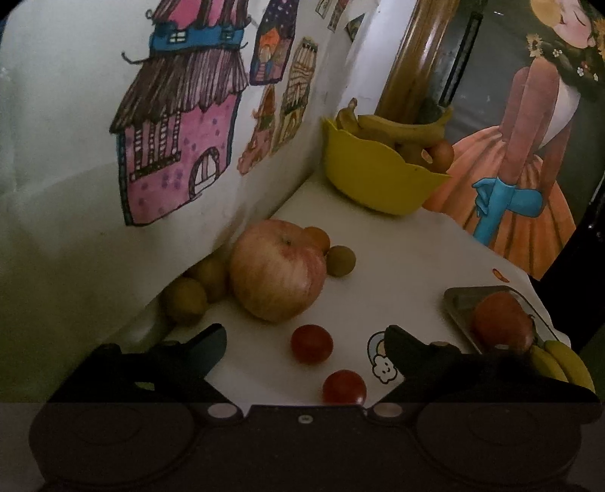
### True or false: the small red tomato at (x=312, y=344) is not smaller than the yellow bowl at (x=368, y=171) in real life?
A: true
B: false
B

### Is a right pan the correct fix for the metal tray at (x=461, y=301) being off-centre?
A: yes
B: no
A

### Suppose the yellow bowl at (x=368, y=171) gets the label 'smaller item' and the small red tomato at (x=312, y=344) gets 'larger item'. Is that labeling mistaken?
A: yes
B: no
A

